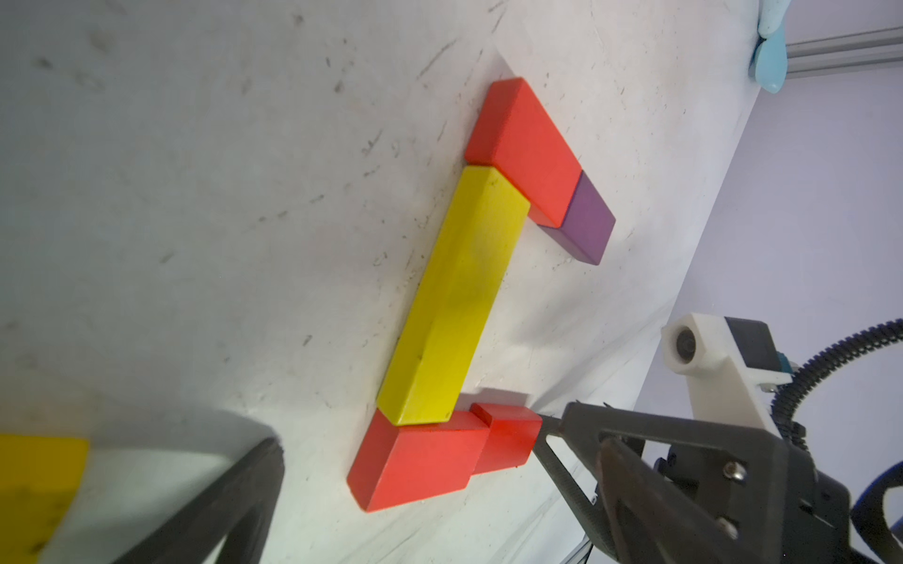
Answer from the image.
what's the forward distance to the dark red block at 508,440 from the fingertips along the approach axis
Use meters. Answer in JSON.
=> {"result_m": 0.053}
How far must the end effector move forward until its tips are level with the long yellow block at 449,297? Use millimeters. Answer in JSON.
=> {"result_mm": 32}
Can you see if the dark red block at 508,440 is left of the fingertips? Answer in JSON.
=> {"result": false}
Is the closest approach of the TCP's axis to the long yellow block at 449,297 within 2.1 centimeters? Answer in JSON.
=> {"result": false}
